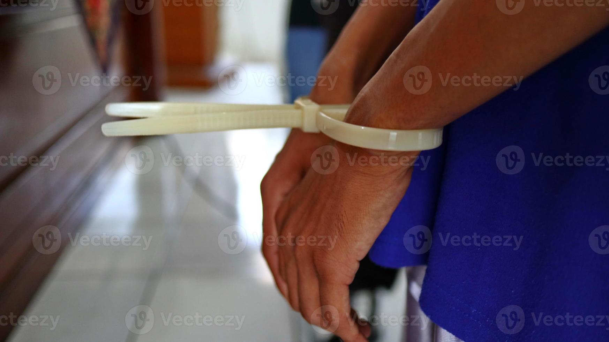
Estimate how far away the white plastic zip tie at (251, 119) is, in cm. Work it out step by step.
Edge pixels: (105, 113), (442, 130)
Physical size ≈ 28.4 cm
Size in the image = √((442 − 105)² + (130 − 113)²) = 337 px
Focal length ≈ 420 px
Depth = focal length × physical size / size in the image = 420 × 28.4 / 337 = 35.4 cm
